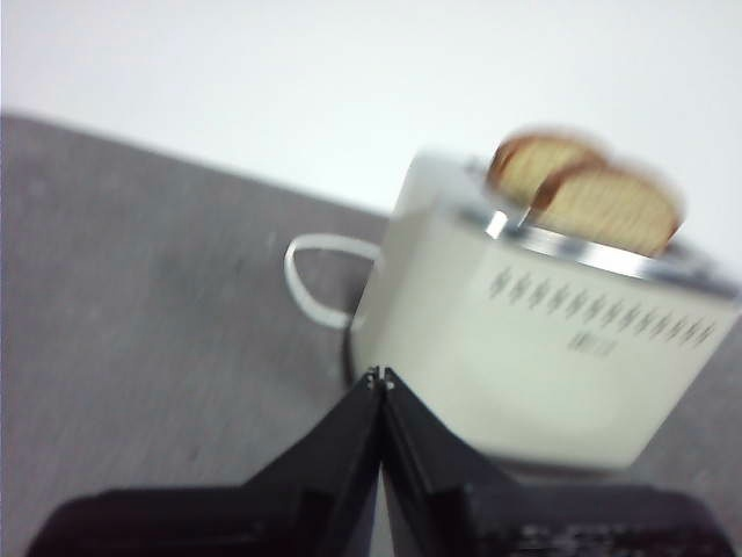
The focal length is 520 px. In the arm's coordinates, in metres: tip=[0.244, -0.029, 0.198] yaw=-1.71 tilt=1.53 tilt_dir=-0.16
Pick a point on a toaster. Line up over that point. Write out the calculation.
Toaster: at (545, 361)
Where the gripper would land: below the image
Gap right in the image ≈ 0.137 m
Gap up in the image ≈ 0.183 m
Image right, in the arm's axes = (cos(yaw), sin(yaw)) = (cos(-1.71), sin(-1.71)) = (-0.139, -0.990)
Image up, in the arm's axes = (-sin(yaw), cos(yaw)) = (0.990, -0.139)
Move = gap right * image right + gap up * image up = 0.137 * (-0.139, -0.990) + 0.183 * (0.990, -0.139) = (0.162, -0.161) m
Goal = tip + move = (0.244, -0.029) + (0.162, -0.161) = (0.406, -0.190) m
Distance to move = sqrt(0.162^2 + (-0.161)^2) = 0.228 m
Lined up already (within 0.02 m)? 0.228 >= 0.02, so no
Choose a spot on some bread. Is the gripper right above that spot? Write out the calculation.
Bread: at (603, 209)
Where the gripper would land: below the image
Gap right in the image ≈ 0.136 m
Gap up in the image ≈ 0.208 m
Image right, in the arm's axes = (cos(yaw), sin(yaw)) = (cos(-1.71), sin(-1.71)) = (-0.139, -0.990)
Image up, in the arm's axes = (-sin(yaw), cos(yaw)) = (0.990, -0.139)
Move = gap right * image right + gap up * image up = 0.136 * (-0.139, -0.990) + 0.208 * (0.990, -0.139) = (0.187, -0.164) m
Goal = tip + move = (0.244, -0.029) + (0.187, -0.164) = (0.431, -0.193) m
Distance to move = sqrt(0.187^2 + (-0.164)^2) = 0.249 m
Lined up (within 0.02 m)? 0.249 >= 0.02, so no
